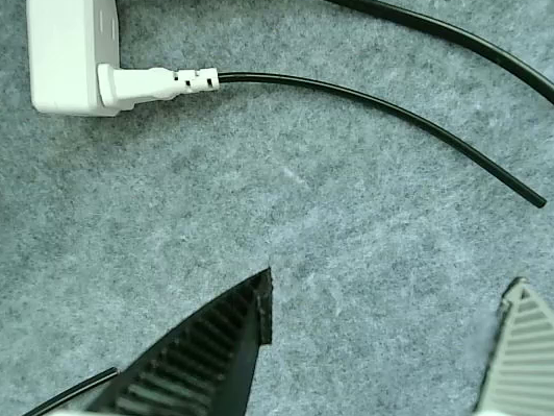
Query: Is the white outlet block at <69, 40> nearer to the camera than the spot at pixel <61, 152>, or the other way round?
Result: Of the spot at pixel <61, 152> and the white outlet block at <69, 40>, the shallower in depth is the white outlet block at <69, 40>.
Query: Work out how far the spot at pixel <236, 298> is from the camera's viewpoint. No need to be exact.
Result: Relative to the camera, the spot at pixel <236, 298> sits at a depth of 118 millimeters.
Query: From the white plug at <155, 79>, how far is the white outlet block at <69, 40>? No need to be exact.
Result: The white plug at <155, 79> and the white outlet block at <69, 40> are 28 millimeters apart.
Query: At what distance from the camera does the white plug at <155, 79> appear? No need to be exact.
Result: The camera sees the white plug at <155, 79> at a depth of 162 millimeters.
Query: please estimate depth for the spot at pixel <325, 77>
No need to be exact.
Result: The distance between the lens and the spot at pixel <325, 77> is 176 millimeters.
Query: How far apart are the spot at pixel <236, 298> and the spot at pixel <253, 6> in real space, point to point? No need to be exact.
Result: The real-world distance between the spot at pixel <236, 298> and the spot at pixel <253, 6> is approximately 111 millimeters.
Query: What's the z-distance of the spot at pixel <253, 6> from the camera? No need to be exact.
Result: The spot at pixel <253, 6> has a depth from the camera of 174 millimeters.
